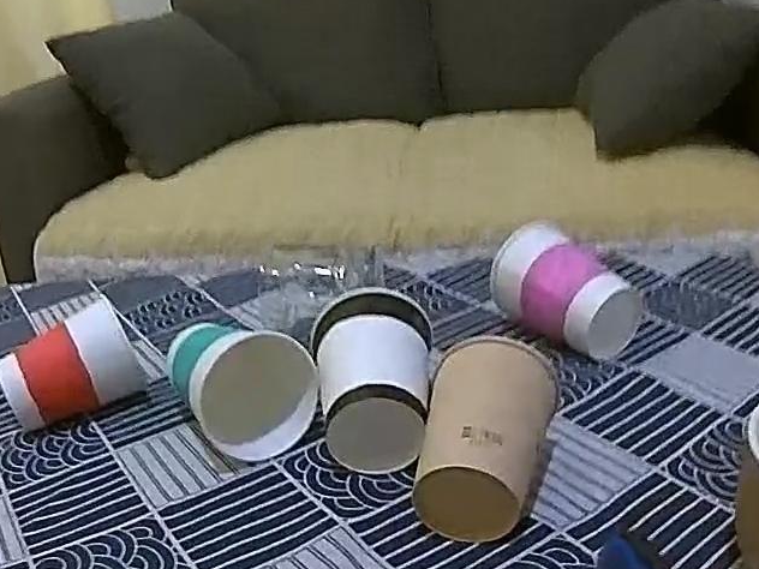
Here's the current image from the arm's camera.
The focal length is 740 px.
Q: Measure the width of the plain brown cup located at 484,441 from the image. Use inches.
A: Close to 2.2 inches.
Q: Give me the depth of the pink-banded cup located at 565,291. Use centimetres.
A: 45.1 centimetres or so.
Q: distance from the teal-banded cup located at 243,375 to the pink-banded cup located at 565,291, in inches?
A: approx 8.4 inches
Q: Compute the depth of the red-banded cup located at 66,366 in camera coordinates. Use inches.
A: Around 18.5 inches.
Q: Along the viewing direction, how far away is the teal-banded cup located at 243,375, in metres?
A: Around 0.408 metres.
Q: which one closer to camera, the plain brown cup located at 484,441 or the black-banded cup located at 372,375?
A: The plain brown cup is in front.
